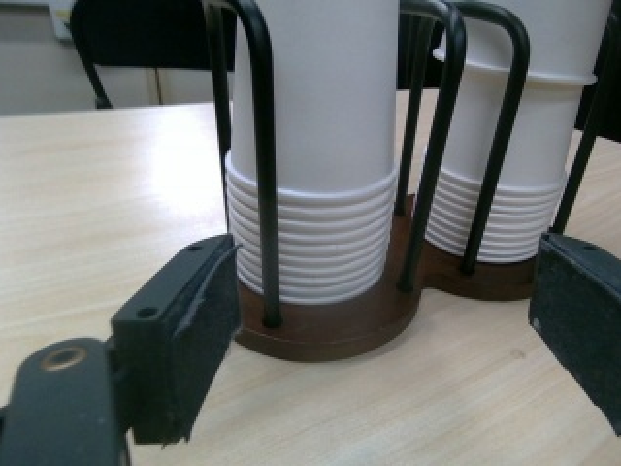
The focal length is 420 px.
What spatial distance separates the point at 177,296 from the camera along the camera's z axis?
7.4 cm

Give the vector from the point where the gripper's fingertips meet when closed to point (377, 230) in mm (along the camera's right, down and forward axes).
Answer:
(10, -8, 66)

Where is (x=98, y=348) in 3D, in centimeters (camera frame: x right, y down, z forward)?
(-3.3, 1.8, 6.7)

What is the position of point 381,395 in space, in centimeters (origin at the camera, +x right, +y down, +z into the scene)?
(2.7, 6.2, 15.8)

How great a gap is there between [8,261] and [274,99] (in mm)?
173

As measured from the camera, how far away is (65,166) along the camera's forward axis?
330 mm

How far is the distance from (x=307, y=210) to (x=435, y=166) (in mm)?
53

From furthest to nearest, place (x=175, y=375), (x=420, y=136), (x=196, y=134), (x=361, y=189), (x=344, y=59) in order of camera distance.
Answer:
(x=420, y=136) → (x=196, y=134) → (x=361, y=189) → (x=344, y=59) → (x=175, y=375)

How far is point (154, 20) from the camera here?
0.87 meters

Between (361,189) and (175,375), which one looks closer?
(175,375)

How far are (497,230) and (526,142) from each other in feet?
0.14

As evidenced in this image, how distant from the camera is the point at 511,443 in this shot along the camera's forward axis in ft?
0.46

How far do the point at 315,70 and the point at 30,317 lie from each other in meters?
0.16

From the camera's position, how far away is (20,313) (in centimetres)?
19.2

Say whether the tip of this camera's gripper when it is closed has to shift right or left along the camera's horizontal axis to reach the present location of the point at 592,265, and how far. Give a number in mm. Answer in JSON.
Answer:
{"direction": "right", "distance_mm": 35}

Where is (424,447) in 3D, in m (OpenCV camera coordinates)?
(0.039, 0.073, 0.140)

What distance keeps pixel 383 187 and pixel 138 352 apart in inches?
4.73

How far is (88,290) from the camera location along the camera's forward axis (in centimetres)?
20.7

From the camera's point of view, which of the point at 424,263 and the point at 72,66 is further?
the point at 72,66

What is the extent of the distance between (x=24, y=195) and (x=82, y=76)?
4.189 feet

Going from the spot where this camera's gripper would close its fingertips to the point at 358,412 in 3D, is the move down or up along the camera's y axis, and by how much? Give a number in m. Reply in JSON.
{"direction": "down", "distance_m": 0.059}

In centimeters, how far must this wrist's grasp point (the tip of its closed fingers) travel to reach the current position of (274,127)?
5.6

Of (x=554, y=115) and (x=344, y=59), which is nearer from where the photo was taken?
(x=344, y=59)

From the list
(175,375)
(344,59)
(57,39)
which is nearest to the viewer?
(175,375)

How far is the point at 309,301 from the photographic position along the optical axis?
0.598 ft

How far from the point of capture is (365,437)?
0.14m

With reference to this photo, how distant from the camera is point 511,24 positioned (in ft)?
0.51
